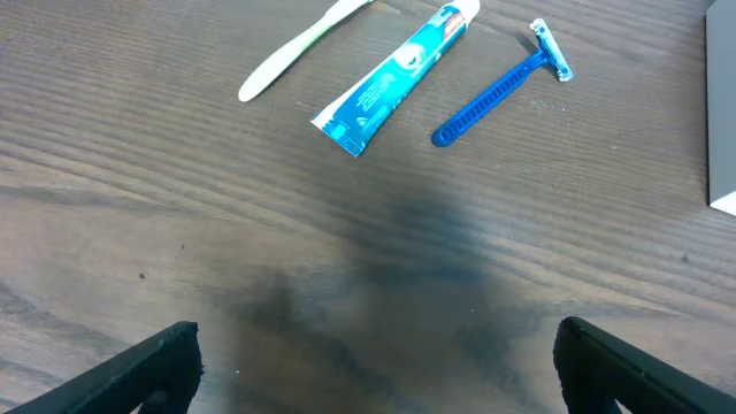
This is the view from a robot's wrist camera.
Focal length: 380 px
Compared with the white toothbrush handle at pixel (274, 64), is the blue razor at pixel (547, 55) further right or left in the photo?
right

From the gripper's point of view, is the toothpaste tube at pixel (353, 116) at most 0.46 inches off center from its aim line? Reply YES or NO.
NO

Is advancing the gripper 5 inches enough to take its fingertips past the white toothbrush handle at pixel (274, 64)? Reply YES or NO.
NO

